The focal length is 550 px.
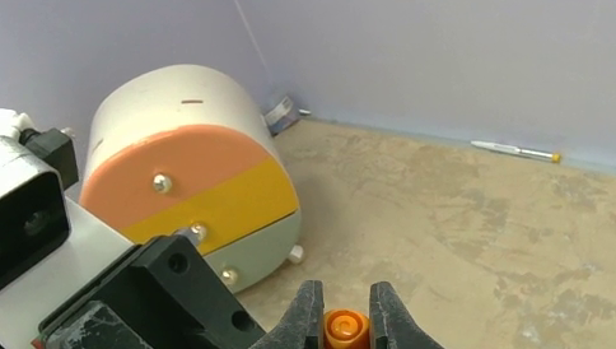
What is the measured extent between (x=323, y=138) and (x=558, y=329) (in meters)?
0.498

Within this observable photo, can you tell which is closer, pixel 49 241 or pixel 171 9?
pixel 49 241

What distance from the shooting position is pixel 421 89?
792 millimetres

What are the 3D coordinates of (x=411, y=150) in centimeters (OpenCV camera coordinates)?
(15.3, -3.3, 80.6)

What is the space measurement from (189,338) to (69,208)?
0.065 m

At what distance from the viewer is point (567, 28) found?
597mm

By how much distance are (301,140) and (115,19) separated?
324 mm

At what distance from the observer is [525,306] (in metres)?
0.552

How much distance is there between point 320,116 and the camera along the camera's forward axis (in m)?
0.961

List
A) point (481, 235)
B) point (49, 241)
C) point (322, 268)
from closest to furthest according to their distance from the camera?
1. point (49, 241)
2. point (481, 235)
3. point (322, 268)

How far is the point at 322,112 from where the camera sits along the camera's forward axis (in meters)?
0.960

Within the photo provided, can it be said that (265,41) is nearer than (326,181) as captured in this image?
No

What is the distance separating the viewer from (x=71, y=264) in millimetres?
206

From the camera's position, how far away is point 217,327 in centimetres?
20.3

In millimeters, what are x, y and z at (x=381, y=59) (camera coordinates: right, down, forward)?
(107, -163, 805)

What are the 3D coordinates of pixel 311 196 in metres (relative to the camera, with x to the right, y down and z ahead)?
(0.006, 0.034, 0.813)

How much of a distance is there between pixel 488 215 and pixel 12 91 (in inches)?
23.36

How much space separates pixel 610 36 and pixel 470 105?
21.4cm

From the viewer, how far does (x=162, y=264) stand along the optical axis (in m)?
0.204

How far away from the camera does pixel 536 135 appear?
716 millimetres

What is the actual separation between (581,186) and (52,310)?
2.009 ft

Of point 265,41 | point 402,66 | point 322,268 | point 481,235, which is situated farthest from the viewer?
point 265,41
